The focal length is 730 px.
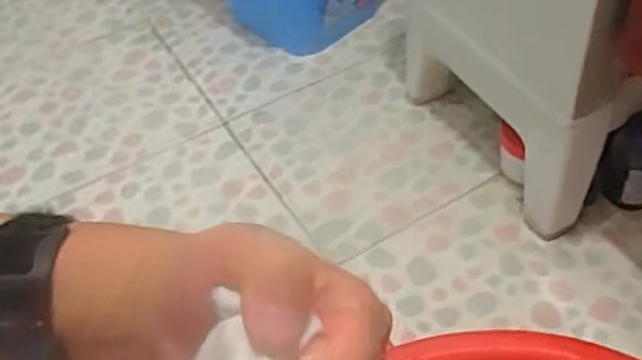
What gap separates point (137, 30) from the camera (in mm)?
1299

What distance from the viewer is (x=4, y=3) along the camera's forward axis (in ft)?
4.64

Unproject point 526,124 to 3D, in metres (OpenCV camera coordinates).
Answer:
(0.238, -0.063, 0.821)

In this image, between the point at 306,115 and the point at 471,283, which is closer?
the point at 471,283

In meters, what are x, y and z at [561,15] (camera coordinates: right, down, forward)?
(0.225, -0.153, 0.647)

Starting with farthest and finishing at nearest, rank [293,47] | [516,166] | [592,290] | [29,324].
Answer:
[293,47], [516,166], [592,290], [29,324]

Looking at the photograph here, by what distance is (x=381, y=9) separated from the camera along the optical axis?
4.057 feet

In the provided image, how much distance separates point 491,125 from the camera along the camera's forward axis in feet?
3.33

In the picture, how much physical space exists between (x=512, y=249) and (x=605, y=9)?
0.36 metres

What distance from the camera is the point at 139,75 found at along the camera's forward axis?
47.66 inches

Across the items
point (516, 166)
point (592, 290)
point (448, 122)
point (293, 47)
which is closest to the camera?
point (592, 290)

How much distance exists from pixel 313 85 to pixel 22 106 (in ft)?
1.45

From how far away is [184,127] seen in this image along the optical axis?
3.659ft

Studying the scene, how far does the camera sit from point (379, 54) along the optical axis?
1167 millimetres

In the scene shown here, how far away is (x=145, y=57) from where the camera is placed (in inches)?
48.73

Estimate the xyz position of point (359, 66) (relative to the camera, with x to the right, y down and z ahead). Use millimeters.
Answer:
(63, -181, 1154)

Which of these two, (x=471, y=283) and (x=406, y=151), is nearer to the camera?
(x=471, y=283)

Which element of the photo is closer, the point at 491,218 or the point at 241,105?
the point at 491,218

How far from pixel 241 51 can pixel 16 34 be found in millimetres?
401

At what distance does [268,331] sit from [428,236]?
72.1 cm

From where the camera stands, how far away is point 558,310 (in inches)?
32.42

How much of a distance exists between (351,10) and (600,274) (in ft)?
1.95

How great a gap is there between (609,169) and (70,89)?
32.51 inches
